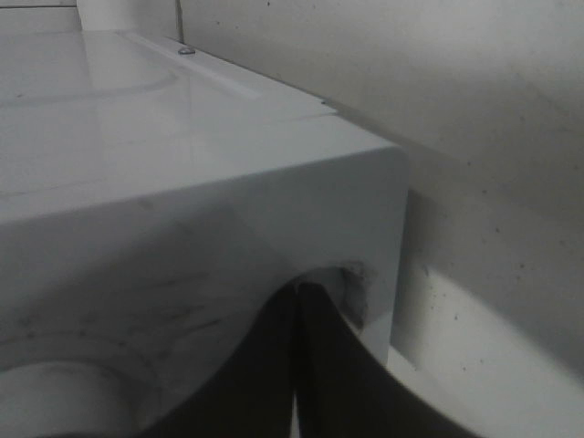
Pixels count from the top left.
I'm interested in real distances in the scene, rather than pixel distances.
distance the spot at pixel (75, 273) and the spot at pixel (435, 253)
99 millimetres.
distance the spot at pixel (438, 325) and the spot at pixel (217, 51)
192 millimetres.
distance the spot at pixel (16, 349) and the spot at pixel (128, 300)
20 millimetres.
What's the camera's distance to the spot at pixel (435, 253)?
137 millimetres.
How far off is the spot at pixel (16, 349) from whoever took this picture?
81 millimetres.
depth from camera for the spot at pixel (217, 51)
261 millimetres.
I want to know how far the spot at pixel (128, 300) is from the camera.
88 millimetres.
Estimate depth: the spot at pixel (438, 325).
143 millimetres.
